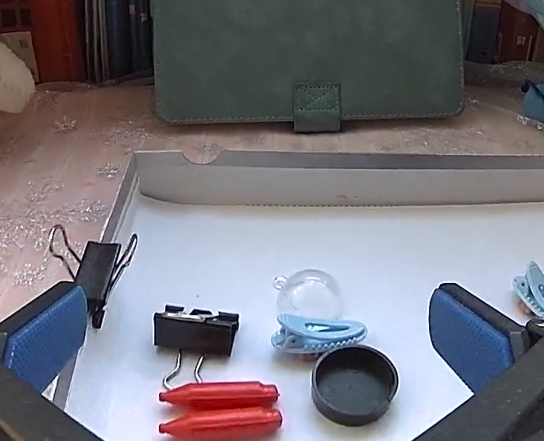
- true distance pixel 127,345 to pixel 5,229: 11.3 centimeters
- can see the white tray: yes
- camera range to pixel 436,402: 23.2 centimeters
